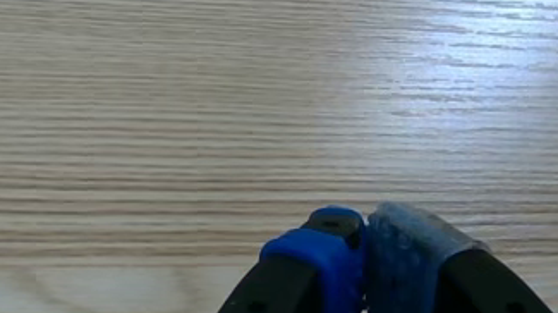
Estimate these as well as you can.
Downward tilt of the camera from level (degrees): 72
